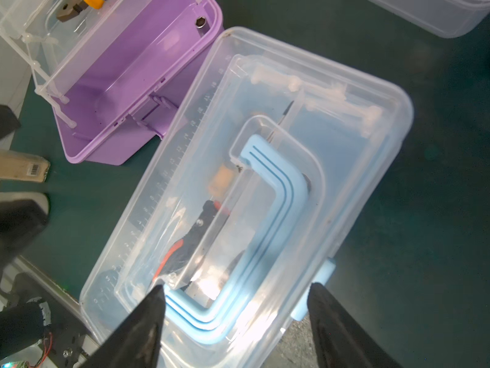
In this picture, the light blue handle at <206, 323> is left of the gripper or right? Left.
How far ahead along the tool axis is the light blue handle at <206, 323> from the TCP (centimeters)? 2.4 cm.
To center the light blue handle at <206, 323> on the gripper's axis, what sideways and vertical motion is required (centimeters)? Left 1.7 cm / down 5.8 cm.
